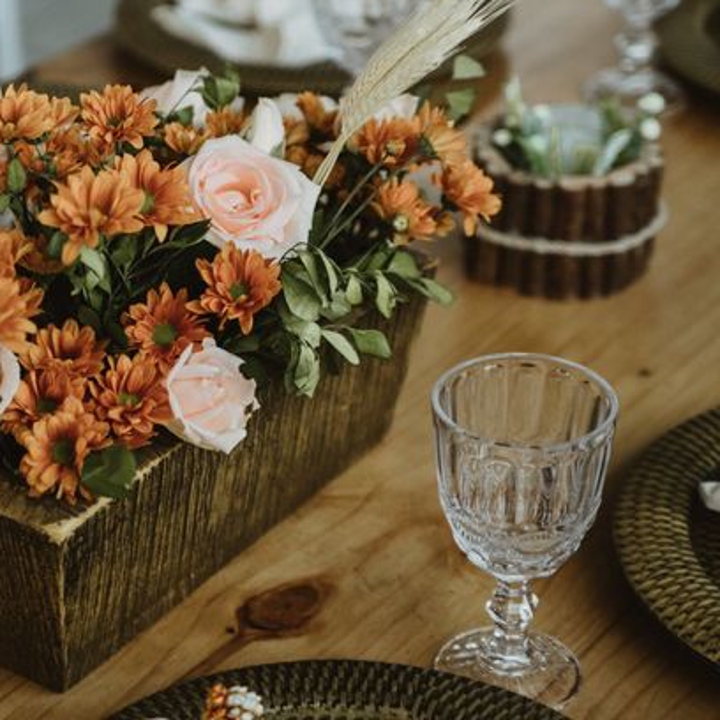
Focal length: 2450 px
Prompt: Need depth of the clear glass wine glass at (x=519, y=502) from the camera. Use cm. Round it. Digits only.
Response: 129

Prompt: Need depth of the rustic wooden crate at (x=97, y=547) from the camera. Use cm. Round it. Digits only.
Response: 128

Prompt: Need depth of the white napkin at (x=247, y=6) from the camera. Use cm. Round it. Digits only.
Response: 199

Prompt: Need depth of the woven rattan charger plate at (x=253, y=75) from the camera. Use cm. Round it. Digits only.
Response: 188

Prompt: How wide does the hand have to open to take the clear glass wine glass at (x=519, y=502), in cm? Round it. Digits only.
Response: 8

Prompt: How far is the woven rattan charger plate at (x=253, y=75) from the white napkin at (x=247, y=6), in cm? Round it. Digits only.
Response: 13

